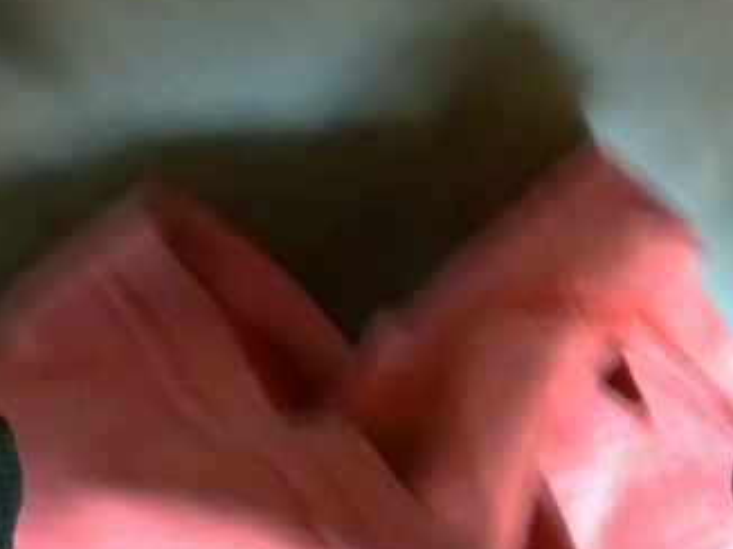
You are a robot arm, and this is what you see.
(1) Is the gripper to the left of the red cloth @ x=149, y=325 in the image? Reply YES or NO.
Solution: NO
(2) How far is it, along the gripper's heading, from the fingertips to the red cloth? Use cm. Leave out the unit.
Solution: 4.8
